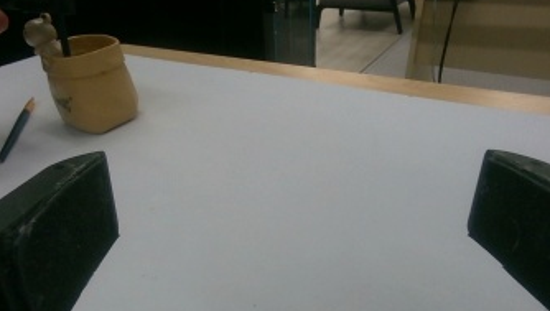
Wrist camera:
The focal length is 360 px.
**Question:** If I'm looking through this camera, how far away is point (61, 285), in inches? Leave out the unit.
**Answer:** 2.6

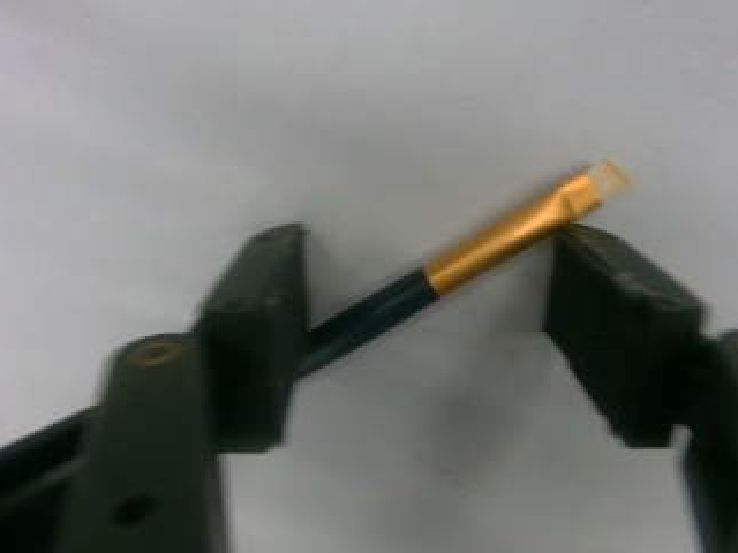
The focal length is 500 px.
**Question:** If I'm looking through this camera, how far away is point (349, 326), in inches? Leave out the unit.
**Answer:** 4.2

